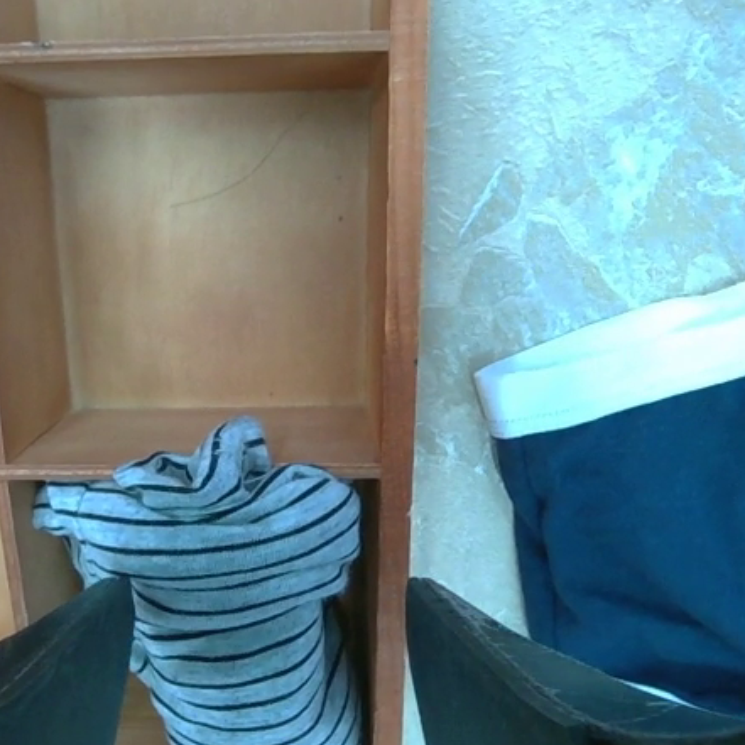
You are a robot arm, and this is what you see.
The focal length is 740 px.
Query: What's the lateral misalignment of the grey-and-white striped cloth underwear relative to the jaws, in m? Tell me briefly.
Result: About 0.008 m left, I think.
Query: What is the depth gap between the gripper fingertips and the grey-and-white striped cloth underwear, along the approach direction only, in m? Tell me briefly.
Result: Approximately 0.009 m.
